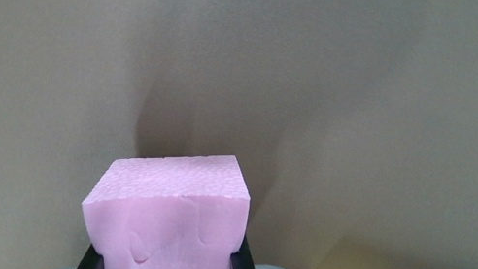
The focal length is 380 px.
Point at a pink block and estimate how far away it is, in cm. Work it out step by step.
Pixel: (166, 218)
Edge pixels: (95, 248), (237, 248)
Apparent size = 237 - 95 = 142 px
Actual size: about 5.1 cm
Distance = focal length * actual size / apparent size = 380 * 5.1 / 142 = 13.6 cm
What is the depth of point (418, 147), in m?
0.203
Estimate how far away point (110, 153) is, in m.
0.210
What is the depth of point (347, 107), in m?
0.201
